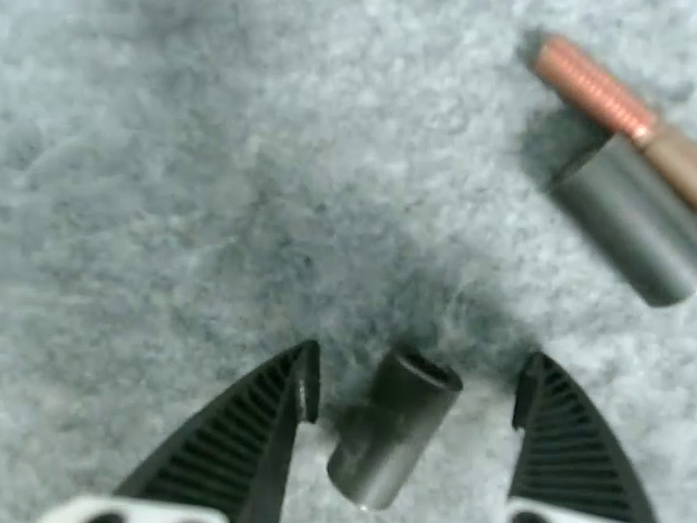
Can you estimate how far the spot at pixel (433, 268) is from the spot at pixel (10, 273), in centimeters? Answer in a sentence. The real-world distance between the spot at pixel (10, 273) and the spot at pixel (433, 268) is approximately 9.3 cm.
Camera-to-spot at pixel (251, 176) range, in centimeters? Answer in a sentence. By my estimate, the spot at pixel (251, 176) is 10.4 cm from the camera.
How far does the spot at pixel (247, 470) lie from the point of view of this shot, in centimeters? Answer in a sentence. Relative to the camera, the spot at pixel (247, 470) sits at a depth of 8.8 cm.
What's the distance to the spot at pixel (433, 268) from the camera position, in centimeters? Answer in a sentence. Relative to the camera, the spot at pixel (433, 268) sits at a depth of 10.2 cm.
From the spot at pixel (251, 176), how far is the spot at pixel (322, 148), in centimeters? Answer in a sentence. Measured point to point, the spot at pixel (251, 176) and the spot at pixel (322, 148) are 1.6 cm apart.
dist the spot at pixel (370, 465) to the spot at pixel (247, 470), in centimeters? Answer in a sentence. Going straight from the spot at pixel (370, 465) to the spot at pixel (247, 470) covers 2.7 cm.
